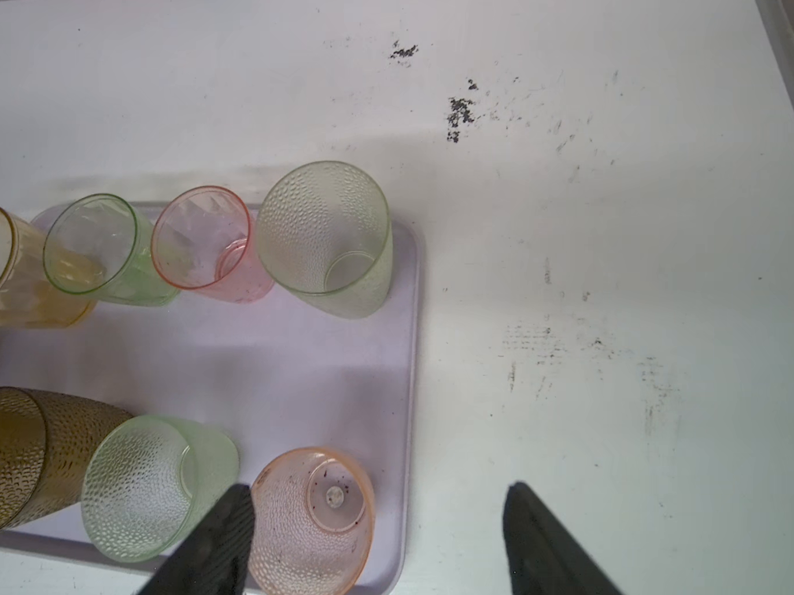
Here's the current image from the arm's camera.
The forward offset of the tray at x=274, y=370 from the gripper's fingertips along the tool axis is 19.3 cm.
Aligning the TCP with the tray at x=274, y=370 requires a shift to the left.
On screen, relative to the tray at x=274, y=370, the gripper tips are lower.
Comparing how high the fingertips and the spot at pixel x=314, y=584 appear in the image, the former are higher.
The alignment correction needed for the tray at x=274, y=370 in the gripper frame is 8.2 cm to the left and 11.9 cm down.
